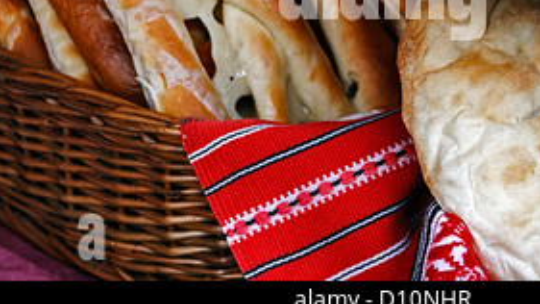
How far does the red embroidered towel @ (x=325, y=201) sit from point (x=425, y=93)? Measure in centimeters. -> 10
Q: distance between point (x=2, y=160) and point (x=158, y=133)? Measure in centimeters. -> 15
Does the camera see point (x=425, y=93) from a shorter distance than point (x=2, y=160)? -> Yep
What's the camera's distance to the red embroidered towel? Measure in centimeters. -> 72
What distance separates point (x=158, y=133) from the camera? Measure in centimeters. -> 71
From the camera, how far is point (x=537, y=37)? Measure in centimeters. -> 68
